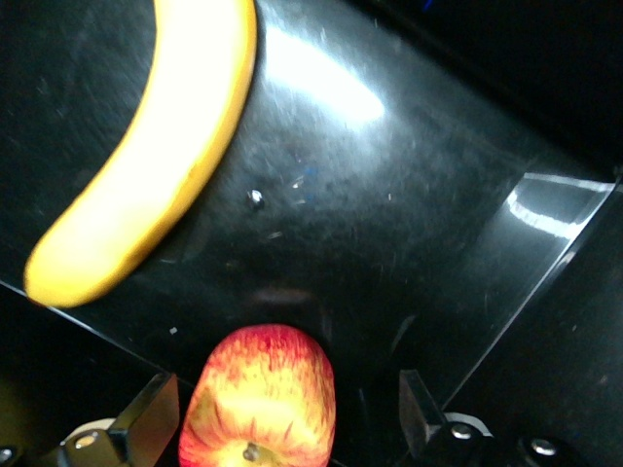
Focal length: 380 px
**If the apple is tapped gently on its left side as the camera sees it, so it shifts a bit, are the banana and the apple further apart or closer together afterwards? Return JSON.**
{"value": "further apart"}

**Starting at the apple in the picture, which direction, right or left, leads horizontally to the banana? Return JSON.**
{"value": "left"}

**When handing tools across in bottom-to-top image order, which of the banana or the apple passes over last? Return JSON.**
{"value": "the banana"}

